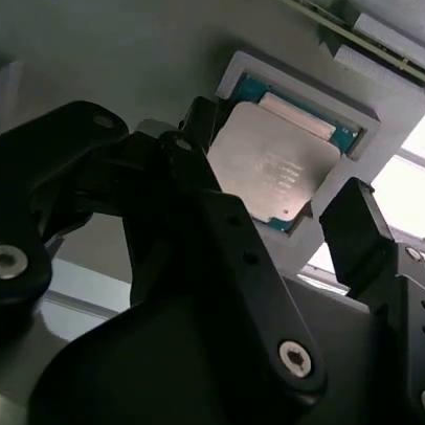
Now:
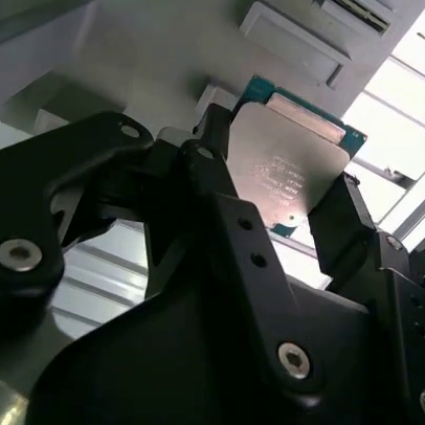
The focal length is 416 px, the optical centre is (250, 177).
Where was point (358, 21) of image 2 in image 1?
[390, 74]
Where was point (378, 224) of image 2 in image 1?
hidden
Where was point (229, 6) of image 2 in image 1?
[203, 57]
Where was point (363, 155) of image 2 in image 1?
[396, 228]
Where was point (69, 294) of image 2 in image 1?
hidden
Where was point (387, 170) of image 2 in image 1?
out of view
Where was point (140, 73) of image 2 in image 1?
hidden
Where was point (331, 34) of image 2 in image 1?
[348, 84]
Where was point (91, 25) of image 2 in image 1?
[19, 93]
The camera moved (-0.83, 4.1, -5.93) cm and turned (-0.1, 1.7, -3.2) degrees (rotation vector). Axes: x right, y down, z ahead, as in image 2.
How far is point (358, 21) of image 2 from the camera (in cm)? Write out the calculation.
In image 1: (390, 74)
Lens distortion: small
With the camera's turn undone = (390, 74) rotated by (0.1, -1.7, 3.2) degrees = (382, 82)
Disparity in y = 82 − 21 = 61 px
Pixels from centre = 82 − 177 = -95 px
Depth = (focal length × move down − pixels from centre × move ahead) ÷ disparity = (416 × 4.1 − (-95) × (-5.93)) ÷ 61 = (1705.6 − 563.35) ÷ 61 = 1142.25 ÷ 61 = 18.7 cm
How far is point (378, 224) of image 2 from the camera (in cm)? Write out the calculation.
In image 1: hidden, so can't triangulate
Depth ≈ 28.4 cm
